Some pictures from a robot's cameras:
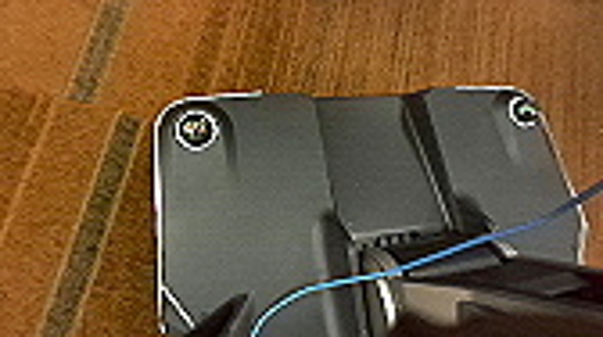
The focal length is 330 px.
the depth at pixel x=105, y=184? Depth: 66.2 cm.
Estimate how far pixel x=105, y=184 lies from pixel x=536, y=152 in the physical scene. About 80.5 cm apart.
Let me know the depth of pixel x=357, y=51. It's about 84.3 cm away.
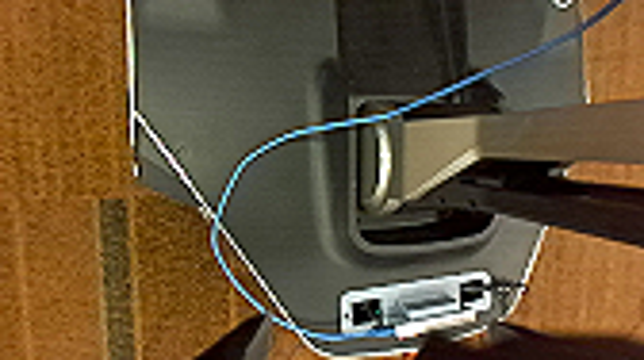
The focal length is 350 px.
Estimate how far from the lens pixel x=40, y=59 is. It's 57.7 cm away.
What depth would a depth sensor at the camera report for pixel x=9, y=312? 60.1 cm.
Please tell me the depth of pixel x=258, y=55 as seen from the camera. Pixel x=258, y=55 sits about 38.9 cm away.
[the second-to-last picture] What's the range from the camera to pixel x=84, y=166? 66.0 cm, roughly.
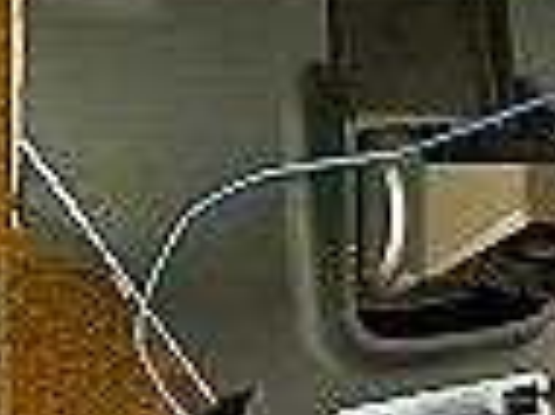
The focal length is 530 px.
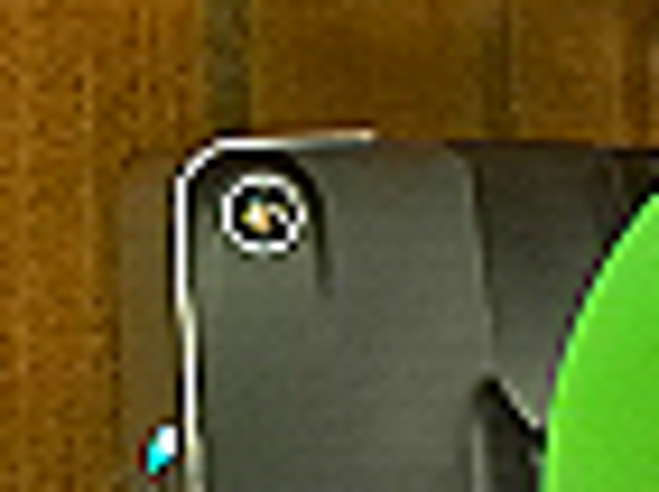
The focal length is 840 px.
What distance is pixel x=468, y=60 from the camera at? It's 98.9 cm away.
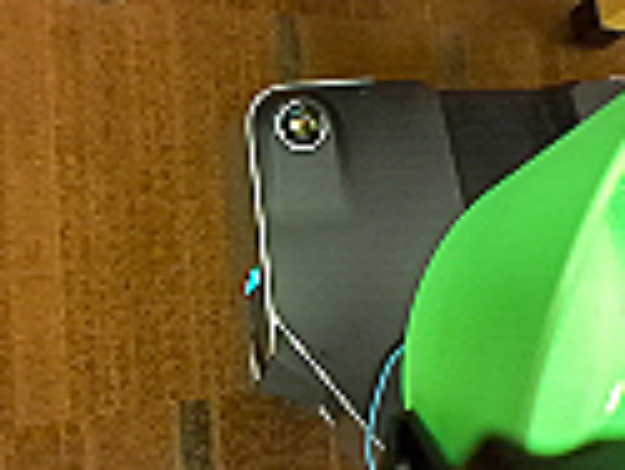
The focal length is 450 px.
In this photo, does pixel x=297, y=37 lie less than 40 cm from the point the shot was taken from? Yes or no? No
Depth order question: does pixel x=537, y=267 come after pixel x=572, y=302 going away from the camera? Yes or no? No
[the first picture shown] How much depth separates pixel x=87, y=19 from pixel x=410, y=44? 17.5 cm.
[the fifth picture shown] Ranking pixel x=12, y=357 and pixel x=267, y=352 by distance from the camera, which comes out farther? I think pixel x=12, y=357.
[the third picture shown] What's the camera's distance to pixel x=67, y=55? 38.6 cm or so.
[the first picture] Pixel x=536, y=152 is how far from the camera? Approximately 54.9 cm.
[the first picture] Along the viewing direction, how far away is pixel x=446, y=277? Roughly 32.3 cm from the viewpoint.
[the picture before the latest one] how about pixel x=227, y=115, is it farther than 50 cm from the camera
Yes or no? Yes
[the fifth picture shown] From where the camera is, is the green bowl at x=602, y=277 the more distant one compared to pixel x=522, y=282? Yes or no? Yes
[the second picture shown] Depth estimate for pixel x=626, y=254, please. Maybe 101.8 cm.
